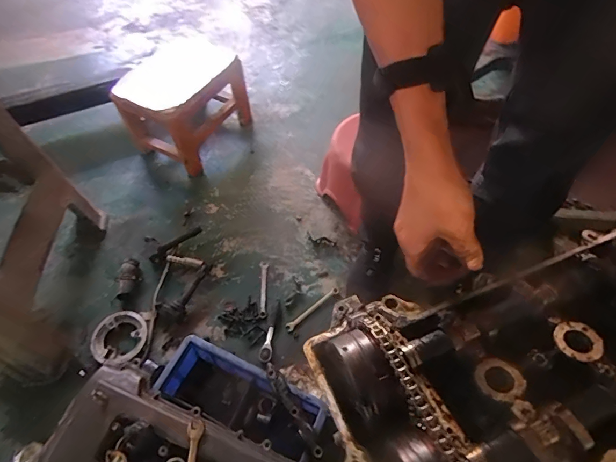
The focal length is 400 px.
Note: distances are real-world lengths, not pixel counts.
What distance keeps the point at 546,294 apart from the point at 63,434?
32.12 inches

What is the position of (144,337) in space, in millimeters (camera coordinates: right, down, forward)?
(-369, 239, 911)

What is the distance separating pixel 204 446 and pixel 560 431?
1.782 feet

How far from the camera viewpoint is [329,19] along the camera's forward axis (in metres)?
1.624

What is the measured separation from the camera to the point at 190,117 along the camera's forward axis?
1104 mm

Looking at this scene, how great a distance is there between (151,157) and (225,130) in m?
0.246

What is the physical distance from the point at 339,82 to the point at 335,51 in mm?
226

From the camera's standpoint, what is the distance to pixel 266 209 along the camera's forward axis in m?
1.133

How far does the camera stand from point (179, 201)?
1158 millimetres

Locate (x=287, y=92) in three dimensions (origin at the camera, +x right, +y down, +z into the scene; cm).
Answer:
(-7.0, -47.9, 139.4)

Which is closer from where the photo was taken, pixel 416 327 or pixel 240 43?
pixel 416 327

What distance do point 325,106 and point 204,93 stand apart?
1.365 ft

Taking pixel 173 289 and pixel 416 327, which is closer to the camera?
pixel 416 327

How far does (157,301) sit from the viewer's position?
37.95 inches

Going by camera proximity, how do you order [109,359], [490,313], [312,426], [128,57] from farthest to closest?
[128,57] > [109,359] > [312,426] > [490,313]

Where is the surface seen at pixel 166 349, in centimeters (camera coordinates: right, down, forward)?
(-30.7, 25.8, 87.5)

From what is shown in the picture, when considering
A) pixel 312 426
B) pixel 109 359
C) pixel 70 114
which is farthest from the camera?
pixel 70 114

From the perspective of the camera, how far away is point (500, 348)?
1.216 ft

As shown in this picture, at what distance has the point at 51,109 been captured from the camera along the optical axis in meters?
1.181

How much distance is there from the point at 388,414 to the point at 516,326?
15.44 inches

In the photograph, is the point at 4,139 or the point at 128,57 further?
the point at 128,57

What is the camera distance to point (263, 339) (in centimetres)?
88.8

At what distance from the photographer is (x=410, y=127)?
1.120 ft
